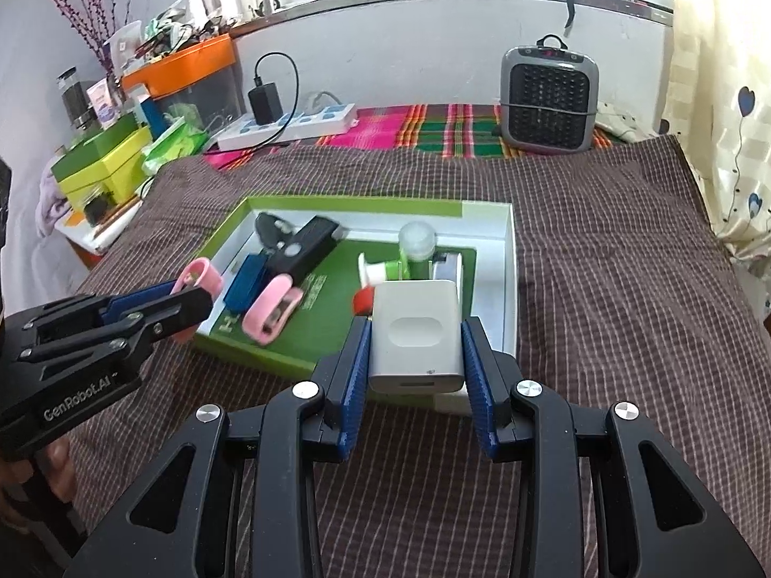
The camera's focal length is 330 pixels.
Q1. To correct an aim that landed on the pink clip at column 201, row 278 when the white charger block at column 418, row 350 was the target, which way in the image should it move, left or right?
A1. right

Q2. Moving a pointer leftward across the image, is the pink clip at column 201, row 278 reached after the white charger block at column 418, row 350?
A2. yes

